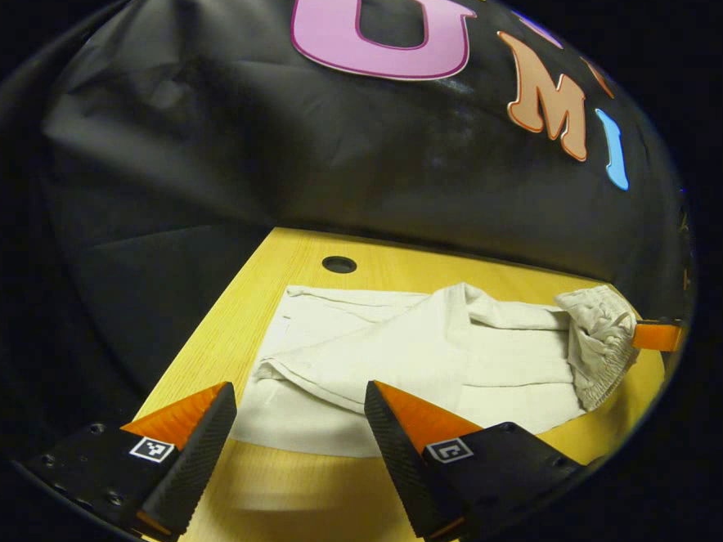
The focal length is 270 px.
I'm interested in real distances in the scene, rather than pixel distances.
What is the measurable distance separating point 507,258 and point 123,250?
0.773 metres

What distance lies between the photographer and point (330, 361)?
0.693 ft

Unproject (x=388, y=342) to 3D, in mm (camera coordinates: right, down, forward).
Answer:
(29, 78, 244)

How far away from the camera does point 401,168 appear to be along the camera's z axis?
0.395 m

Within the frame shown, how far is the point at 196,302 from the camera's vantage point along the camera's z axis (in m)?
0.450

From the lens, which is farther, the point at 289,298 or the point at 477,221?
the point at 477,221

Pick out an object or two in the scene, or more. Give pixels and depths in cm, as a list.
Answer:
- trousers (434, 345): 24.9 cm

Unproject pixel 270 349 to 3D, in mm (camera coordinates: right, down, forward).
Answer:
(-83, 85, 225)

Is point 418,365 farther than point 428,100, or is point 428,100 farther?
point 428,100

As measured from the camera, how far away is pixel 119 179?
26.9 centimetres

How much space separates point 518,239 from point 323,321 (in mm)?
448

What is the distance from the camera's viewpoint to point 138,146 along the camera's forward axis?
26.5 centimetres

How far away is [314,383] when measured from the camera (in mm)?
187

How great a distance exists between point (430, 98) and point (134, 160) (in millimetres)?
492

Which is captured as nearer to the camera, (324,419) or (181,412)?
(181,412)

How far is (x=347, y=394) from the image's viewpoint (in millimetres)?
184

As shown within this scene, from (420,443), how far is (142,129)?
0.533 metres

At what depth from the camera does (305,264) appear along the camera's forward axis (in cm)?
38.8
